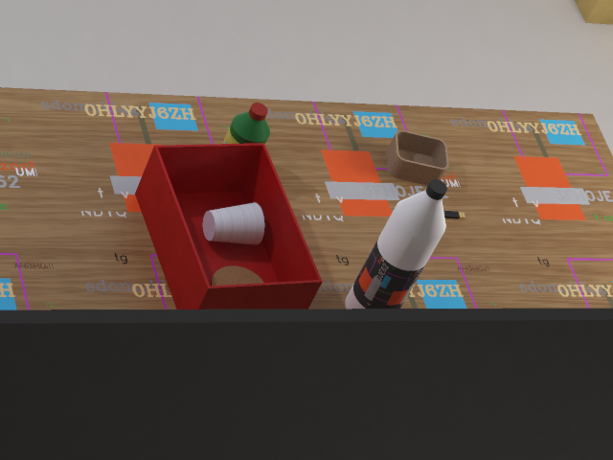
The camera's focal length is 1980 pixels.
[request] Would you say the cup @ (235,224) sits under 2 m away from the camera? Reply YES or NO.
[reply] NO
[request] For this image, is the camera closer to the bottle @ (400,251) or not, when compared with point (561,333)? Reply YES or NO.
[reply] NO
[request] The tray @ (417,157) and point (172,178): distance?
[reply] 0.52 m
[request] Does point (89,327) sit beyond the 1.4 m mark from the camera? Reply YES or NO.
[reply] YES
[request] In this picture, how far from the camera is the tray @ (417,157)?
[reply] 3.61 m
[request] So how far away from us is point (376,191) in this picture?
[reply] 3.52 m
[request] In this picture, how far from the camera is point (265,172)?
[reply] 3.31 m
